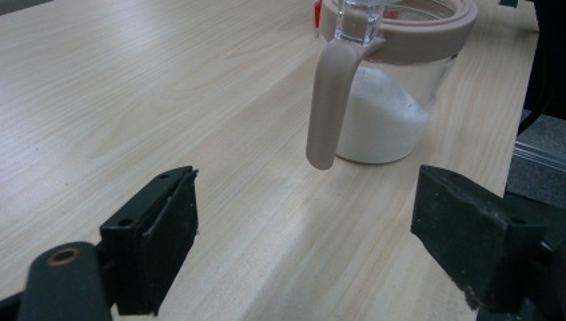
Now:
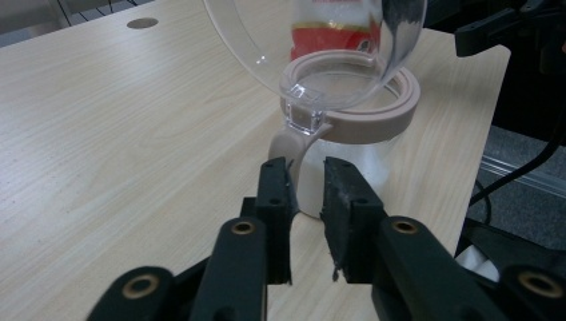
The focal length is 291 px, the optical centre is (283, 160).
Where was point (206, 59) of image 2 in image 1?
[223, 19]
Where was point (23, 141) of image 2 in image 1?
[42, 94]
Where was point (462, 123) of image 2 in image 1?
[498, 75]
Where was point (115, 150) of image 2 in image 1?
[137, 102]
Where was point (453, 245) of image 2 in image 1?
[501, 187]
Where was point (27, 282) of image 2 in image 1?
[58, 221]
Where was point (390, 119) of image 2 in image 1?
[450, 30]
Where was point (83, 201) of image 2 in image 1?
[108, 148]
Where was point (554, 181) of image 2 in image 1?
out of view
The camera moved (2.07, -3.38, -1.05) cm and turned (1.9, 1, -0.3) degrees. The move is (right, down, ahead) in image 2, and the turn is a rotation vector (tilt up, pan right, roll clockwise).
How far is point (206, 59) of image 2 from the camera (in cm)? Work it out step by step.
Match in image 1: (223, 19)
Lens distortion: small
With the camera's turn undone = (223, 19) rotated by (-1.9, -1, 0.3) degrees = (219, 30)
Parallax in y = 30 - 59 = -29 px
Pixels from centre = 30 - 160 = -130 px
Depth = (focal length · move down - pixels from centre · move ahead) / parallax = (291 · (-3.38) - (-130) · (-1.05)) / (-29) = (-983.58 - 136.5) / (-29) = -1120.08 / (-29) = 38.6 cm
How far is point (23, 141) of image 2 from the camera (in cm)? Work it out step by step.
Match in image 1: (42, 94)
Lens distortion: small
With the camera's turn undone = (42, 94) rotated by (-1.9, -1, 0.3) degrees = (35, 102)
Parallax in y = 102 - 141 = -39 px
Pixels from centre = 102 - 160 = -58 px
Depth = (focal length · move down - pixels from centre · move ahead) / parallax = (291 · (-3.38) - (-58) · (-1.05)) / (-39) = (-983.58 - 60.9) / (-39) = -1044.48 / (-39) = 26.8 cm
